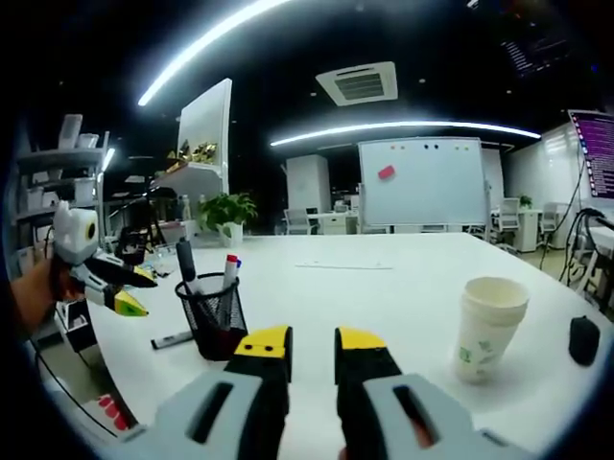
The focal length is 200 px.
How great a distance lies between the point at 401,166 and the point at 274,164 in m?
5.377

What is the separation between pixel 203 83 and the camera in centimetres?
187.4

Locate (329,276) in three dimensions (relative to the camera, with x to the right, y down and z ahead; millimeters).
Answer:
(34, 118, 516)

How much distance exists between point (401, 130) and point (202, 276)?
17.054 ft

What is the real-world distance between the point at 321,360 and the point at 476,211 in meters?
1.369

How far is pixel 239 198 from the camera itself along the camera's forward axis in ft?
3.462

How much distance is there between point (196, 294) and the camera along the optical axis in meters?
0.184

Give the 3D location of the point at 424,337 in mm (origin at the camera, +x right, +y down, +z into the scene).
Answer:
(147, 146, 218)

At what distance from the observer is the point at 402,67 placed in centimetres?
183.3

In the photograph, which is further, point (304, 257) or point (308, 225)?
point (308, 225)

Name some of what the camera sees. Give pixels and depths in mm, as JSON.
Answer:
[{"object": "holder", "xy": [217, 314], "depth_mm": 197}, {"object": "potted plant", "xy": [229, 211], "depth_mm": 1005}, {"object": "whiteboard", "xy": [422, 180], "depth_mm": 1164}]

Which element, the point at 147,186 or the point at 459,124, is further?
the point at 459,124

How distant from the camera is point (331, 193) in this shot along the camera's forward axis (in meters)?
6.502

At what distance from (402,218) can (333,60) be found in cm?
202.7

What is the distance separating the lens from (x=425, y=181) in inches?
45.58

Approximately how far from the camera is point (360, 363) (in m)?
0.070

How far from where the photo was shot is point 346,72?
1.800 m

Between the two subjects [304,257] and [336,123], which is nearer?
[304,257]
